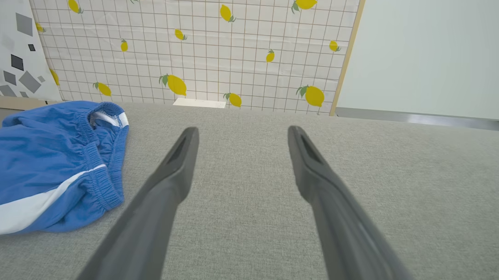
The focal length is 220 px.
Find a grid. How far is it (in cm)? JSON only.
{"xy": [217, 60], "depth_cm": 91.3}
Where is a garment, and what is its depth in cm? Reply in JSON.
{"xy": [31, 179], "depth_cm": 21.7}
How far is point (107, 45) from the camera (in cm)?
92.3
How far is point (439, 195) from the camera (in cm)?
26.4
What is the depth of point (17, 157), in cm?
22.8
